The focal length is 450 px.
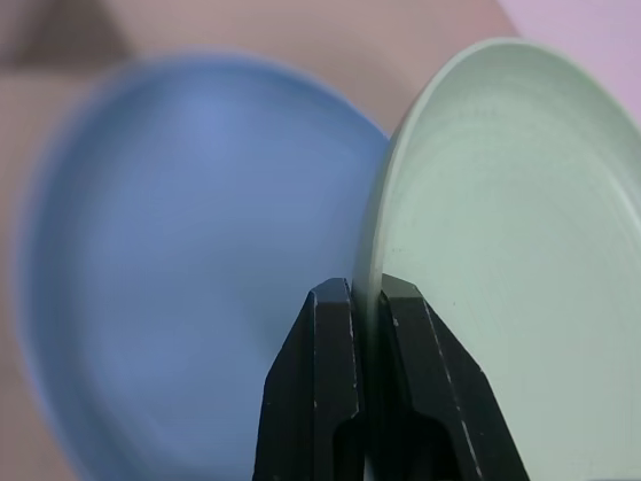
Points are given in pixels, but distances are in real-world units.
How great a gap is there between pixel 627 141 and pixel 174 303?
0.637 ft

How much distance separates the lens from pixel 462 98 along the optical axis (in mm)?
142

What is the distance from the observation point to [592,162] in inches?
7.43

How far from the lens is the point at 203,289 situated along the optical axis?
165mm

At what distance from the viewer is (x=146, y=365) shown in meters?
0.142

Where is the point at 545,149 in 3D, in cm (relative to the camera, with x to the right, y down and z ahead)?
(8.5, -3.4, 17.3)

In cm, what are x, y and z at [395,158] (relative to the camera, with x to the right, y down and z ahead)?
(1.5, -1.7, 9.3)

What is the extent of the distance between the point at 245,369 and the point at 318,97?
14.8 cm

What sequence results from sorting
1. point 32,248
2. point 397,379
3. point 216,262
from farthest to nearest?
1. point 216,262
2. point 32,248
3. point 397,379

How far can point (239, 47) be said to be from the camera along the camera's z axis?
22.4 cm

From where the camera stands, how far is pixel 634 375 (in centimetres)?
18.4

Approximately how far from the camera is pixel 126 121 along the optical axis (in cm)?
16.8

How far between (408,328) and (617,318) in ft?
0.510

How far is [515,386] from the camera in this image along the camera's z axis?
0.452ft

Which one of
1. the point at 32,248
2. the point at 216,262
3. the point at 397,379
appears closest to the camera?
the point at 397,379

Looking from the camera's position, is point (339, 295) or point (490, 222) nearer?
point (339, 295)

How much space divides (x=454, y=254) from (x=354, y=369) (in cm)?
7.6

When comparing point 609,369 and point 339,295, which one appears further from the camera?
point 609,369

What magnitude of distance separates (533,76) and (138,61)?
0.152 metres

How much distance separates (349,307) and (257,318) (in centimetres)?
10.2

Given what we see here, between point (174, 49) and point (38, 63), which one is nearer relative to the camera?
point (38, 63)

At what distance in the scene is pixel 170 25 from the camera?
203 millimetres

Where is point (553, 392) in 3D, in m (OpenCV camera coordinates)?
(0.077, 0.050, 0.150)
